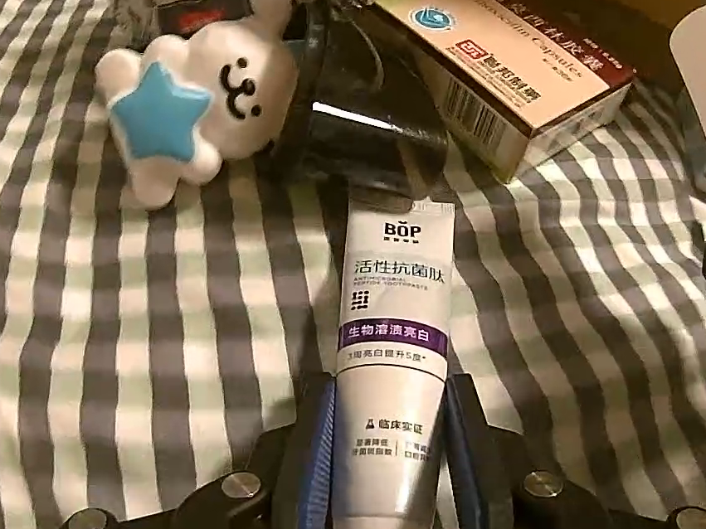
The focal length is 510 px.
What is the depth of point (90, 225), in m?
0.138
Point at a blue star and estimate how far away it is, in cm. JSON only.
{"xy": [160, 113], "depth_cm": 12.7}
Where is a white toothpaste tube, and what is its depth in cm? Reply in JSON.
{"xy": [396, 259], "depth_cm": 12.6}
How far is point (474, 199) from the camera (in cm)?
16.7
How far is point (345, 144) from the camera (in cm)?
13.6
